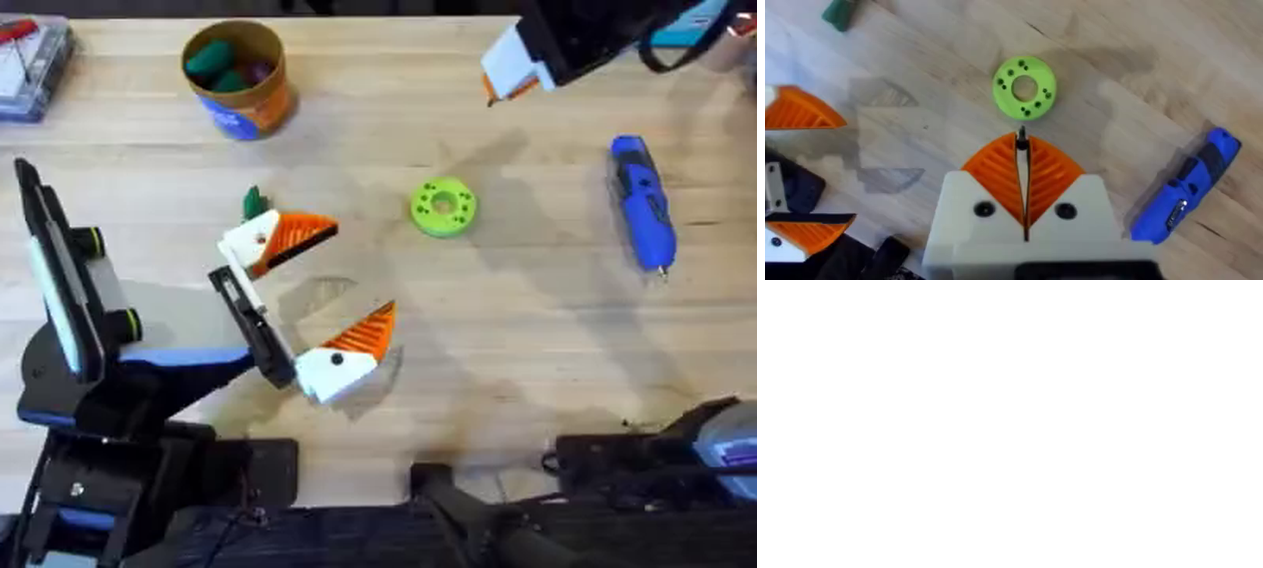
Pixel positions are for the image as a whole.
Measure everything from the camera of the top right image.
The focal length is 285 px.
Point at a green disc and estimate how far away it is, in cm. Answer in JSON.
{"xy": [1023, 87], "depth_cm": 41.4}
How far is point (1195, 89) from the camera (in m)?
0.404
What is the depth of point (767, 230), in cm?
27.5
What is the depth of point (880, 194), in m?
0.467
